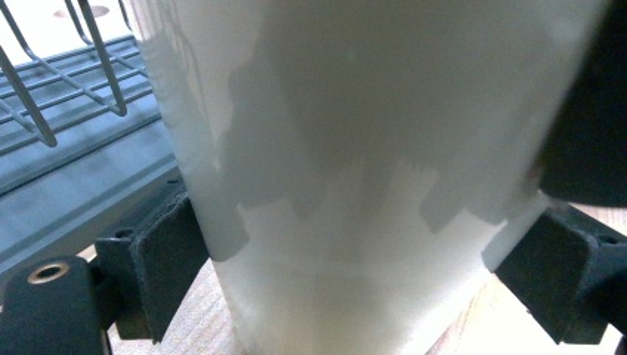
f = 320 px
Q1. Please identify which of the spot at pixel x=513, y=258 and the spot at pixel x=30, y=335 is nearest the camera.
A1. the spot at pixel x=30, y=335

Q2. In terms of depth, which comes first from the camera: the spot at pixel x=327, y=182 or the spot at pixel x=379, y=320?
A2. the spot at pixel x=327, y=182

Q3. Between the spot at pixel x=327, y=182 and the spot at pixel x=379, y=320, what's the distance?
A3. roughly 0.042 metres

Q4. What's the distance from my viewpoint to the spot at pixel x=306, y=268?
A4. roughly 0.066 metres

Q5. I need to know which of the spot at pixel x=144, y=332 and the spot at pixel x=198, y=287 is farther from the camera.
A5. the spot at pixel x=198, y=287

